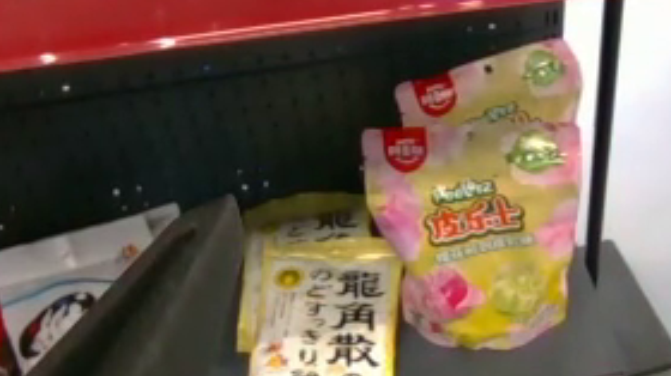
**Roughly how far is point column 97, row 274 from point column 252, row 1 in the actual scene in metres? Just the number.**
0.450

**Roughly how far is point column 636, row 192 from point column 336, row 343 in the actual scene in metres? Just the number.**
1.044

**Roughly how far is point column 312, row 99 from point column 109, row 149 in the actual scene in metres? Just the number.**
0.198

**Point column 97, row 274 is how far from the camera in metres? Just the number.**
0.759

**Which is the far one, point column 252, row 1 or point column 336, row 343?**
point column 336, row 343

